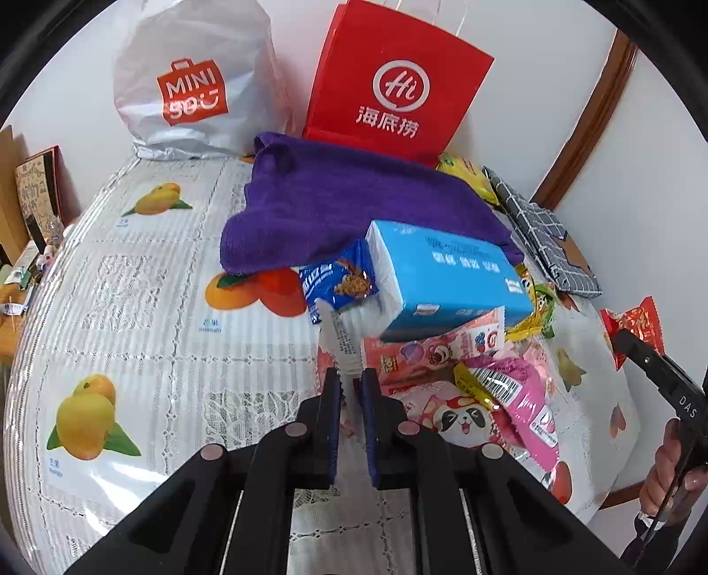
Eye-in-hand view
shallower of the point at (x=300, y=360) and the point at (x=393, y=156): the point at (x=300, y=360)
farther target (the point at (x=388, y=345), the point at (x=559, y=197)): the point at (x=559, y=197)
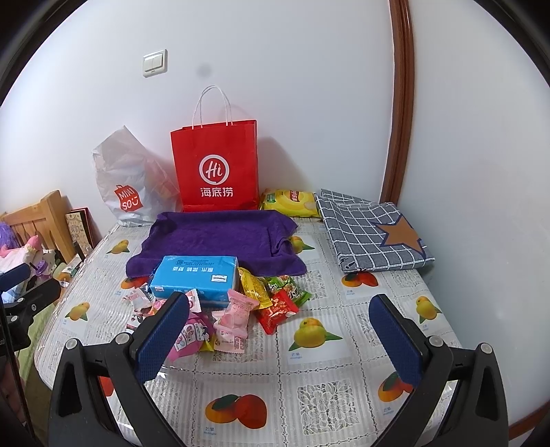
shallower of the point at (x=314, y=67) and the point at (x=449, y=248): the point at (x=449, y=248)
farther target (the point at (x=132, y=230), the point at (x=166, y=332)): the point at (x=132, y=230)
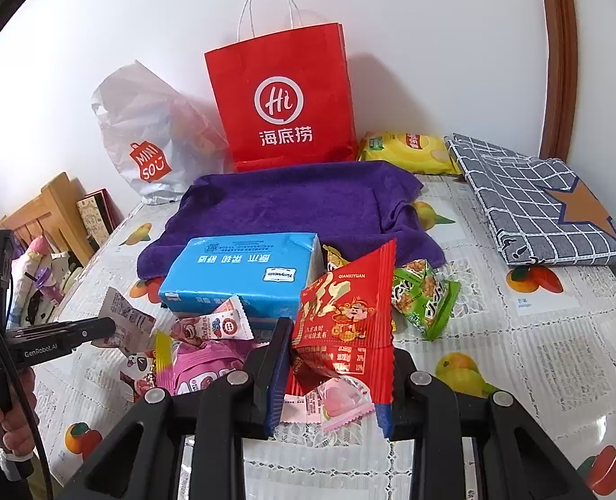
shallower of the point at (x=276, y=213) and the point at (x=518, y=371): the point at (x=518, y=371)
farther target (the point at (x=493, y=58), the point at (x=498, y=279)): the point at (x=493, y=58)
